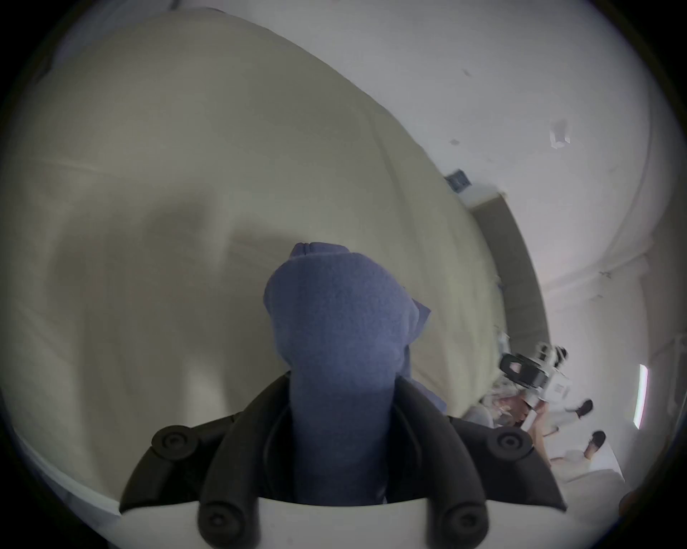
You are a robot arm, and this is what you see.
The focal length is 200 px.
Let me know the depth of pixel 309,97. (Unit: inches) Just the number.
11.8

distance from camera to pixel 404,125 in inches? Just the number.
33.3

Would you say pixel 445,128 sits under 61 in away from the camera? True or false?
True.

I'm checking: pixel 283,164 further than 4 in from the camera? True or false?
True.

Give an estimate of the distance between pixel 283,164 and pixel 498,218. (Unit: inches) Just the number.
61.8

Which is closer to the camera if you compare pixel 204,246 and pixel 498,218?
pixel 204,246

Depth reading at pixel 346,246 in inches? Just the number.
9.2

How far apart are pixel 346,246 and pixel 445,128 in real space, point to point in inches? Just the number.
43.7

